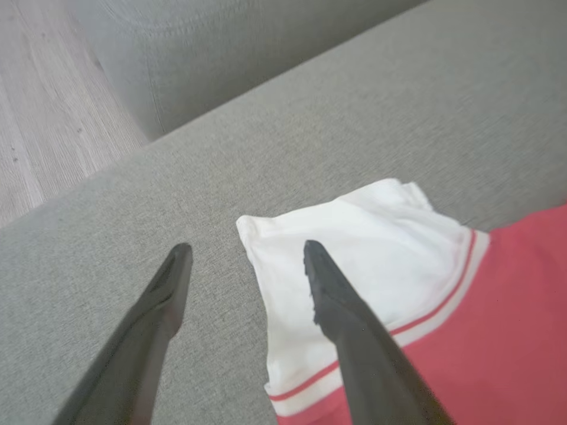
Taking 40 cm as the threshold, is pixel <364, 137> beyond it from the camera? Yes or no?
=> No.
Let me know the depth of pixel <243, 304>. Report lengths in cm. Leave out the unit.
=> 17.2
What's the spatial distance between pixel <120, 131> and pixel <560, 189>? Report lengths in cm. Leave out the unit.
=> 71.8
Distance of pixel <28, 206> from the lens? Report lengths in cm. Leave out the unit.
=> 54.7
